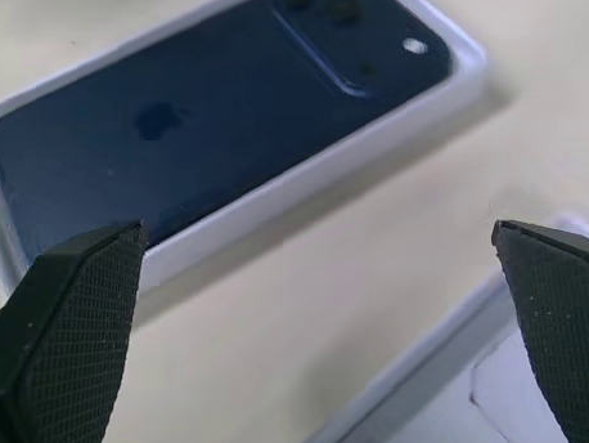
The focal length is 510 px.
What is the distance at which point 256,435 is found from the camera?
0.143m

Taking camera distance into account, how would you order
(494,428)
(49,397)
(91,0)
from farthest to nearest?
(91,0), (494,428), (49,397)

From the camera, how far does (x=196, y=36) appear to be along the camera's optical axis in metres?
0.198

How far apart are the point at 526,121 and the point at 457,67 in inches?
1.26

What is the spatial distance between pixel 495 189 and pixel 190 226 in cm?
10.2

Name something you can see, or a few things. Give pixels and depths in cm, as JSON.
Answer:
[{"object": "phone", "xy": [205, 119], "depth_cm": 17.6}]

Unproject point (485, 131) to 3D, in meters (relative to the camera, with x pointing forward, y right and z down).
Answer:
(0.186, 0.070, -0.033)

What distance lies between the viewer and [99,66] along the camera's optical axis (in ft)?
0.630

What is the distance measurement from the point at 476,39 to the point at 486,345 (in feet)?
0.419

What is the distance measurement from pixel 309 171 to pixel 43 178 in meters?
0.091

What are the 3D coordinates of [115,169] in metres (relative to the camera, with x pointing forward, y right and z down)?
(0.168, -0.060, -0.018)

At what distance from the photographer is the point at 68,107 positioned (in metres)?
0.183

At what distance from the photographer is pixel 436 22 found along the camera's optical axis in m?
0.208

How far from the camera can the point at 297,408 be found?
0.146 metres

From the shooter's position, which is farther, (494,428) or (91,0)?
(91,0)

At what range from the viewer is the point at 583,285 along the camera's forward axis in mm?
76

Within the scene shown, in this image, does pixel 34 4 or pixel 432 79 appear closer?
pixel 432 79

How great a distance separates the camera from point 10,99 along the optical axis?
18.8 centimetres
